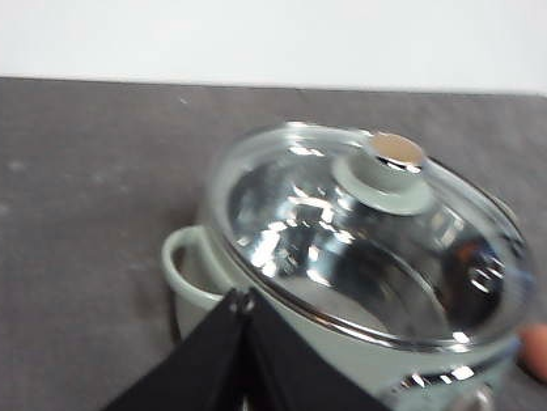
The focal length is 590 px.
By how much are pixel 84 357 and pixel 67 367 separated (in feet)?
0.046

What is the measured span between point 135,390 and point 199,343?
17 millimetres

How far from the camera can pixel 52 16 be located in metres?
0.711

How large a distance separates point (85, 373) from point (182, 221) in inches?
7.76

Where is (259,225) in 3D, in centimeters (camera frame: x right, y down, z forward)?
(-1.1, 1.7, 48.9)

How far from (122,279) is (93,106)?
0.969ft

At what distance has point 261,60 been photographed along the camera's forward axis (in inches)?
34.72

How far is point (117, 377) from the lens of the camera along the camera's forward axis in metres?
0.427

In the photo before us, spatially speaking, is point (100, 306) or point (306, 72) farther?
point (306, 72)

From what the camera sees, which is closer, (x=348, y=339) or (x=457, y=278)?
(x=348, y=339)

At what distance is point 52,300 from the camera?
18.38 inches

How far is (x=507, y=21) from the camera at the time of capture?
1.024 meters

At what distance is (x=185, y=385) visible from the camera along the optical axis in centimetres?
8.8

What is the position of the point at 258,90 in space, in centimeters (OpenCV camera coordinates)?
(-2.2, -16.7, 86.2)

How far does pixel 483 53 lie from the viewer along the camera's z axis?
105.2cm

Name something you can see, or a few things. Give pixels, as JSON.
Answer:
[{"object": "pot", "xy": [364, 254]}]

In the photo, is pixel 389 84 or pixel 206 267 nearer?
pixel 206 267

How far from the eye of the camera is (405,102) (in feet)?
3.155
